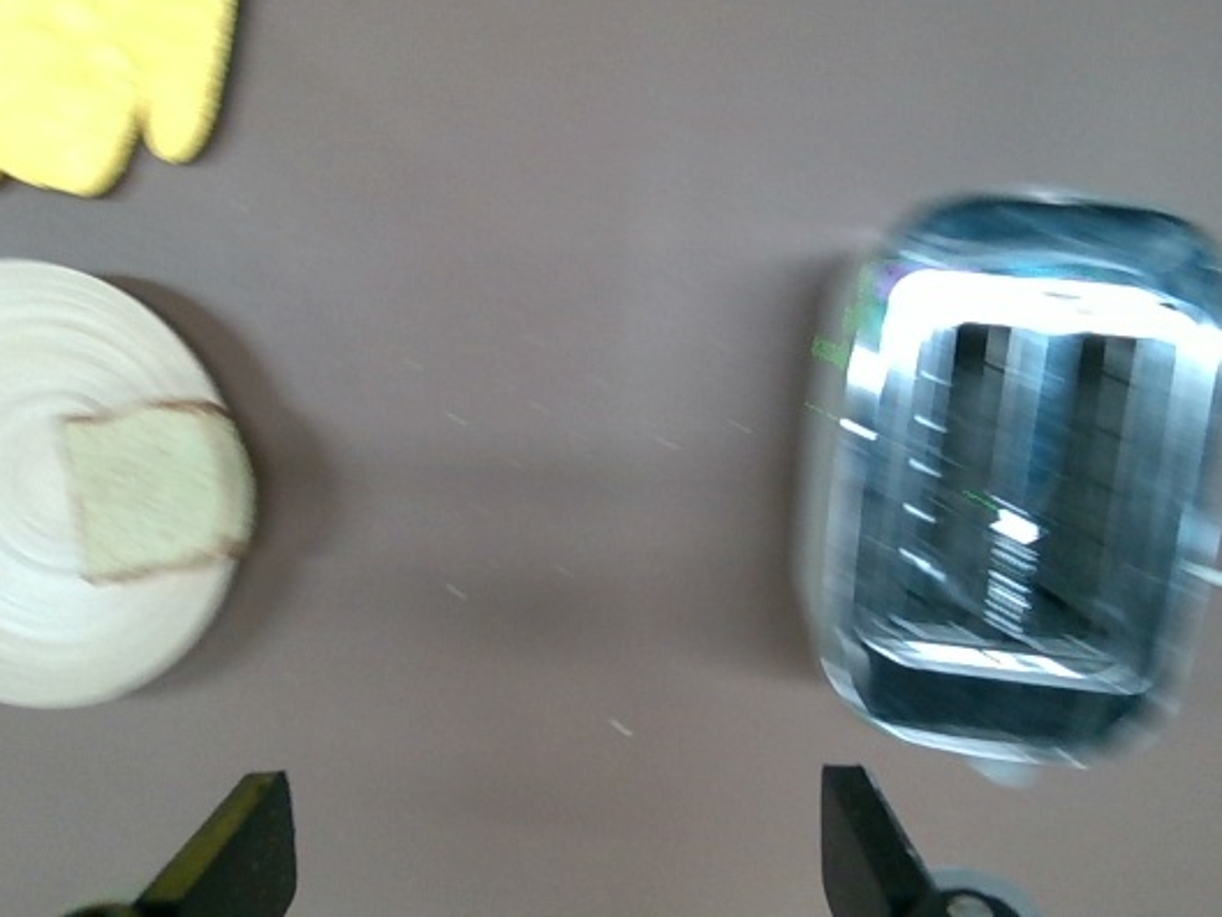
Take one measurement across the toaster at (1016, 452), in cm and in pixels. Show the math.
True span: about 25.1 cm
Opposite edges: (974, 763), (1051, 196)
Apparent span = sqrt((1051 - 974)^2 + (763 - 196)^2) = 572 px
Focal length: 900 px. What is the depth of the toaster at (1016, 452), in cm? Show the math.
Distance from the camera = focal length * true span / apparent span = 900 * 25.1 / 572 = 39.5 cm
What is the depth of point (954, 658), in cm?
39.5
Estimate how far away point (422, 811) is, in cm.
62.8
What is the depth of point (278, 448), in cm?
61.4
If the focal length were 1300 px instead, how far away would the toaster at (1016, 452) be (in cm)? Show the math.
Distance from the camera = focal length * true span / apparent span = 1300 * 25.1 / 572 = 57.0 cm
